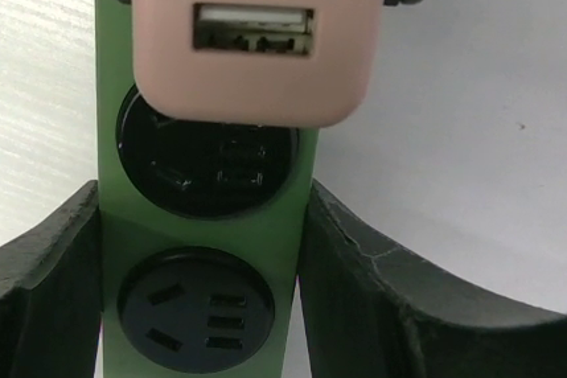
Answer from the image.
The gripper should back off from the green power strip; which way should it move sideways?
right
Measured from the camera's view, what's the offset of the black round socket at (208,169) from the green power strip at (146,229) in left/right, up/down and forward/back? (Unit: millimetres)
right: 13, up: 14, back: 9
